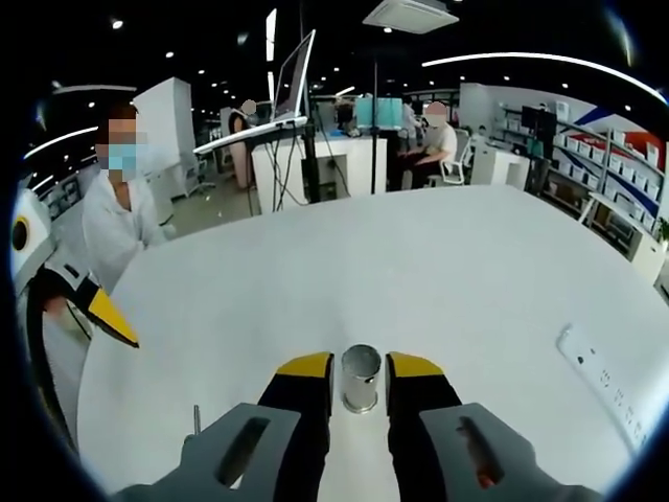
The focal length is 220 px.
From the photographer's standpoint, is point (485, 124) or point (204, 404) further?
point (485, 124)

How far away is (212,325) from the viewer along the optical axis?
7.50 inches

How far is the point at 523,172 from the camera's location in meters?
2.49

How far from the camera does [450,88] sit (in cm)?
393.1

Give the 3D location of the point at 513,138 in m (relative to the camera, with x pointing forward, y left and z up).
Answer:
(3.317, -3.586, 2.545)

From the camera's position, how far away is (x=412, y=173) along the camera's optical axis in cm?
213.6

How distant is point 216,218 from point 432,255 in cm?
267.4

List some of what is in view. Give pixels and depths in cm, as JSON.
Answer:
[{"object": "metal pin", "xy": [361, 390], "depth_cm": 10.7}]

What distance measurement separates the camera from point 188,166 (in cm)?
299.8

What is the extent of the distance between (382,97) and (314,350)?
68.05 inches

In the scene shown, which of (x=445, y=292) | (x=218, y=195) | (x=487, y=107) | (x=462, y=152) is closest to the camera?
(x=445, y=292)

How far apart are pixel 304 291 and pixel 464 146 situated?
102.90 inches

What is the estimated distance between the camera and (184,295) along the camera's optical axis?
0.22m

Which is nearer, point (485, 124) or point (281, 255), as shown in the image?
point (281, 255)

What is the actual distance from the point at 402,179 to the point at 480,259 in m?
2.29

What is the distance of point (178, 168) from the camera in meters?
2.68

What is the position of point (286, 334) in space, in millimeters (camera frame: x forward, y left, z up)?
(188, 56, -72)

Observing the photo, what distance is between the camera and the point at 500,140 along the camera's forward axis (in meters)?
3.64
